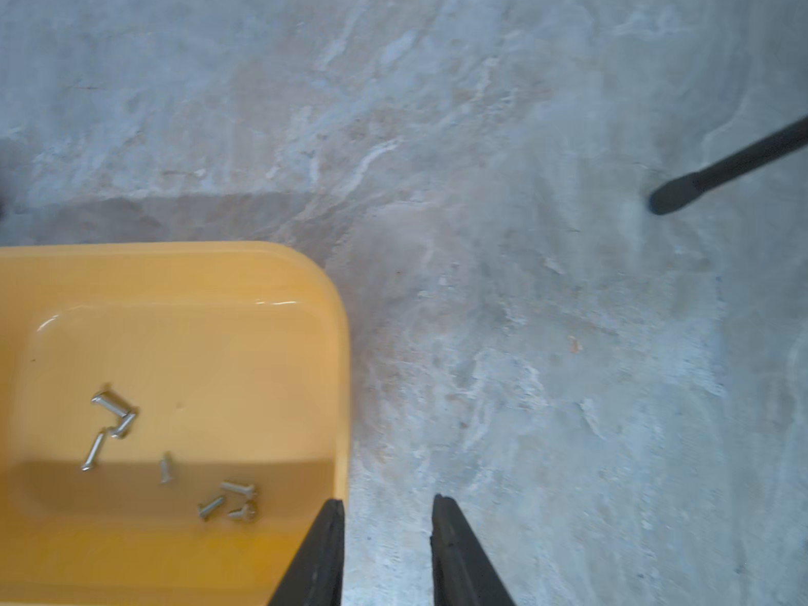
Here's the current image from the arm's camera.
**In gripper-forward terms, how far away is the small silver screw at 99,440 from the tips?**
108 millimeters

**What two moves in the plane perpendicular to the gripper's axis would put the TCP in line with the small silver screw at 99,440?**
left 194 millimeters; down 85 millimeters

